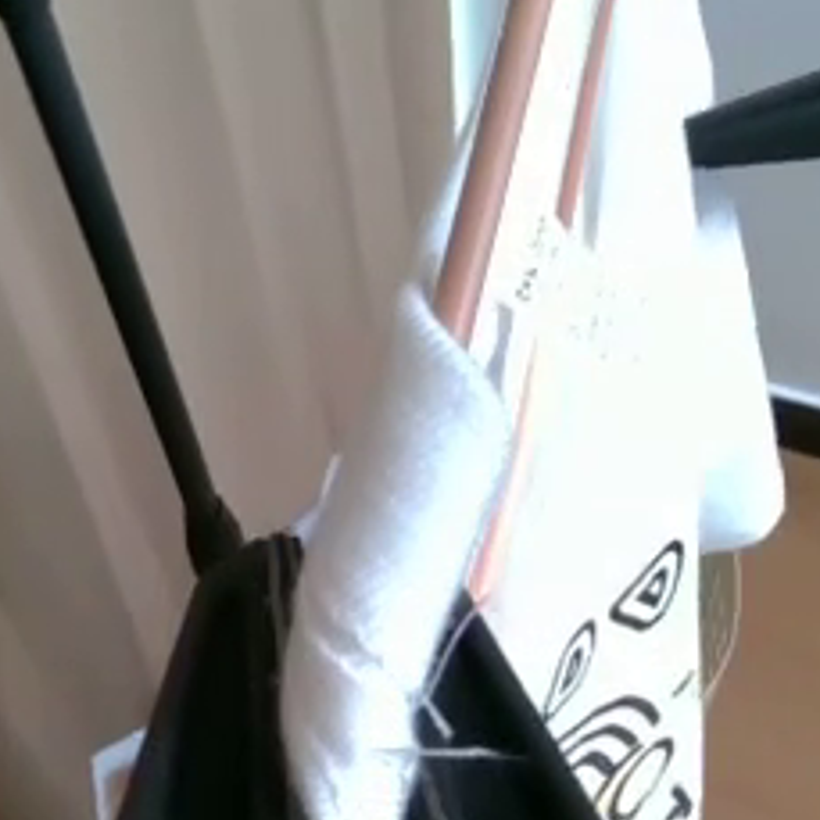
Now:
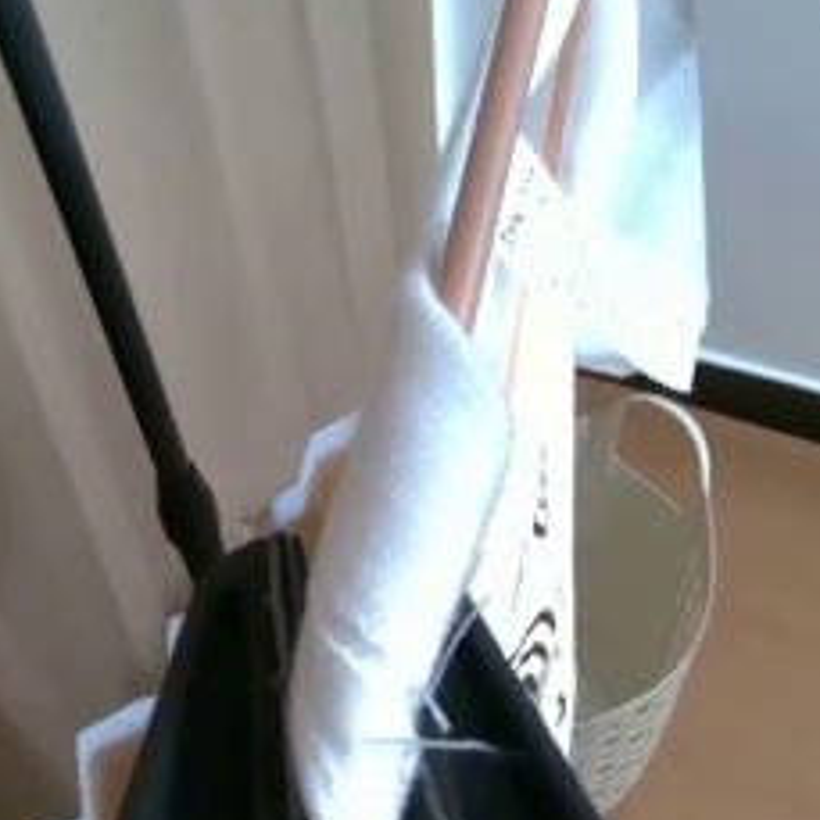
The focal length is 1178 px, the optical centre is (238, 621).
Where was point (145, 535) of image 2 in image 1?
[170, 568]
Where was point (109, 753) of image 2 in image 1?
[121, 773]
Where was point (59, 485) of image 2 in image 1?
[82, 516]
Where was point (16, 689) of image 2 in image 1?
[39, 718]
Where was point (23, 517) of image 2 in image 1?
[46, 548]
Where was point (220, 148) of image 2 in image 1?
[240, 182]
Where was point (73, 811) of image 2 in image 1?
out of view
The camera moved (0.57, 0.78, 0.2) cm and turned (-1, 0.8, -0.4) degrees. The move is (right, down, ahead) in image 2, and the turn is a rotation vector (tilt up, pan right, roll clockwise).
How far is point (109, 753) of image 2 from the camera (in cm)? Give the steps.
In image 1: (121, 773)
Lens distortion: small
Without the rotation = (121, 773) rotated by (1, -0.8, 0.4) degrees = (104, 751)
Shift in x = 104 - 109 = -5 px, too small to triangulate
Depth ≈ 141.5 cm
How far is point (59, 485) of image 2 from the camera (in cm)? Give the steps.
In image 1: (82, 516)
Lens distortion: small
Without the rotation = (82, 516) rotated by (1, -0.8, 0.4) degrees = (66, 494)
Shift in y = 494 - 485 = 9 px, too small to triangulate
Depth ≈ 113.4 cm
